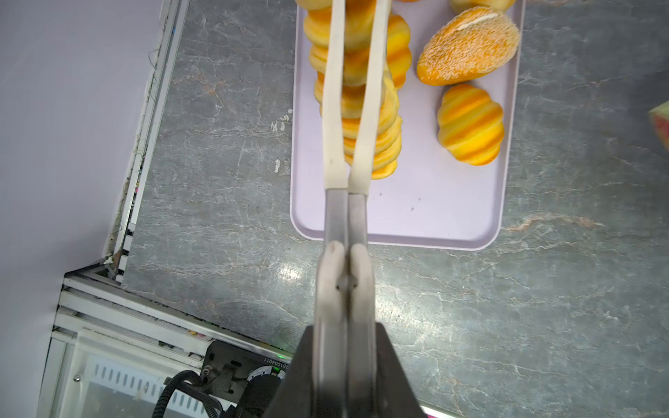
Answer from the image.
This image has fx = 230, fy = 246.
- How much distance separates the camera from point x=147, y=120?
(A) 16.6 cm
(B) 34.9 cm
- B
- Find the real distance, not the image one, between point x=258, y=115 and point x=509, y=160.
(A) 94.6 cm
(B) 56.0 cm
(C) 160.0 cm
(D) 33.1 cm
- D
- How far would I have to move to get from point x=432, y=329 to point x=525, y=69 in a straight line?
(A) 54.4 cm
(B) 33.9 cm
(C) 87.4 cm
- B
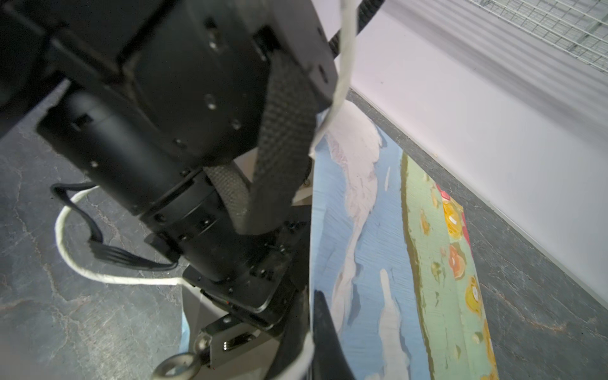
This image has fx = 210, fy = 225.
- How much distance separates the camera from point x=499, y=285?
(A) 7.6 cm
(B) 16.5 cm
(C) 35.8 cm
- C
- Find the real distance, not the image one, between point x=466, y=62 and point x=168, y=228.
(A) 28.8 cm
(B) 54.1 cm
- B
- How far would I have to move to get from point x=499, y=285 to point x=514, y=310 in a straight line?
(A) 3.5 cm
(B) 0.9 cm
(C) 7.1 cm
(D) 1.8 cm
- A
